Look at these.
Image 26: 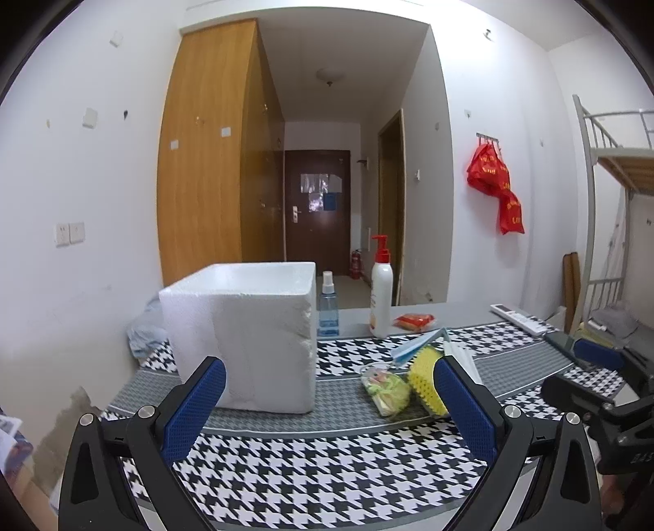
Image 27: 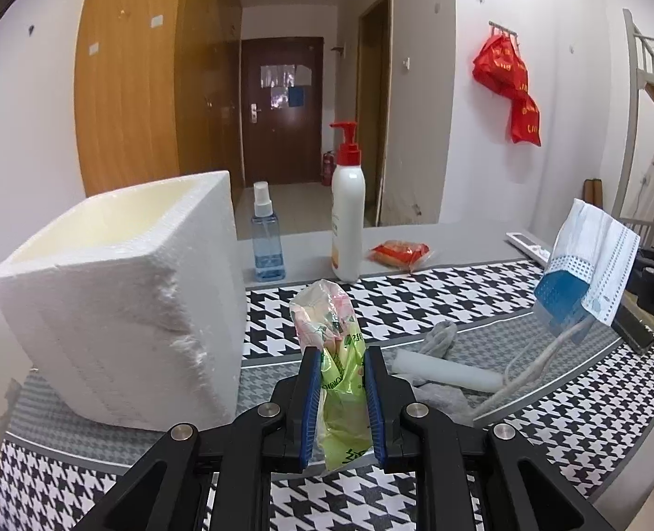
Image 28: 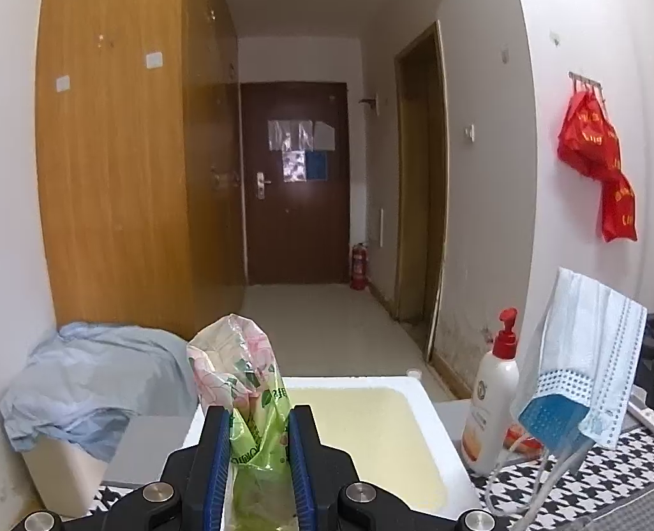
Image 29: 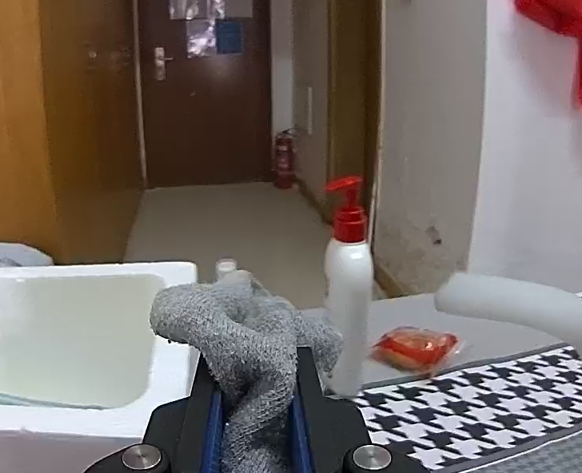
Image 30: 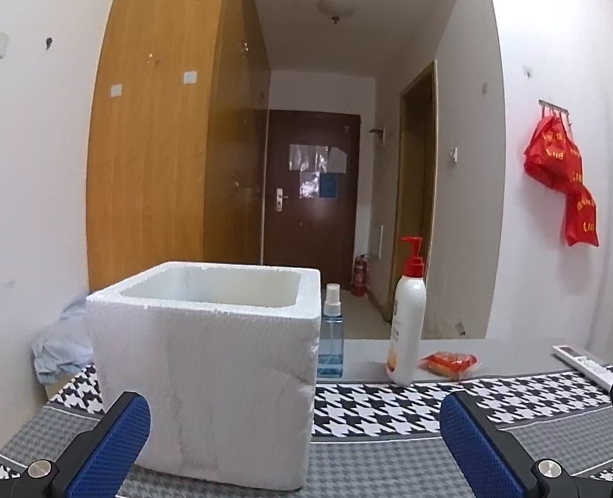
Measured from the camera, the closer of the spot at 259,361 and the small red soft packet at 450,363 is the spot at 259,361.
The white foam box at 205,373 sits 23 centimetres from the camera.
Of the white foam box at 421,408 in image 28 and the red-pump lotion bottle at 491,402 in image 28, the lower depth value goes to the white foam box.
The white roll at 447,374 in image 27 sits 22 centimetres from the camera.
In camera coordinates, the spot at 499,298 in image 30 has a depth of 139 centimetres.
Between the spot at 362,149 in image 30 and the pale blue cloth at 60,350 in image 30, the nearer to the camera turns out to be the pale blue cloth at 60,350 in image 30.
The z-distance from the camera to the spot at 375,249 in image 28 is 361 centimetres.
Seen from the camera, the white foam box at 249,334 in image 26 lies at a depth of 25 centimetres.
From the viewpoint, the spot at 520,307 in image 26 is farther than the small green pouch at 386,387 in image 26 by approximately 126 centimetres.
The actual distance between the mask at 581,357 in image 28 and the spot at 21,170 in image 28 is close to 151 centimetres.
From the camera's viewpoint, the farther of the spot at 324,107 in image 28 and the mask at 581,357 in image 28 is the spot at 324,107 in image 28.
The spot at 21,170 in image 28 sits 104 centimetres from the camera.
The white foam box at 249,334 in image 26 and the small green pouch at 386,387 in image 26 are 18 centimetres apart.
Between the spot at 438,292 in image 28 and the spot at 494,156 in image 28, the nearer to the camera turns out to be the spot at 494,156 in image 28.
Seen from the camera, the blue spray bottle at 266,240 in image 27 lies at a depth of 36 centimetres.
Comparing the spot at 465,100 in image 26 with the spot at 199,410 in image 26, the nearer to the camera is the spot at 199,410 in image 26.
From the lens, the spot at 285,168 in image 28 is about 374 centimetres away.
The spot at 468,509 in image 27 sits 4 centimetres from the camera.
